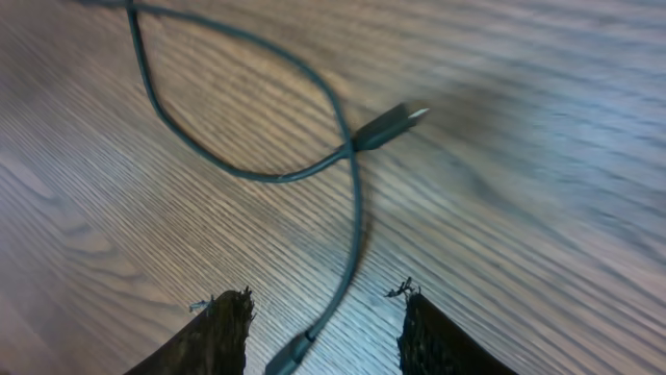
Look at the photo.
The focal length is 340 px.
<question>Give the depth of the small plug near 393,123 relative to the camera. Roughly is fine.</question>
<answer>14cm</answer>
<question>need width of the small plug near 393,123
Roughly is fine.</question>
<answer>1cm</answer>
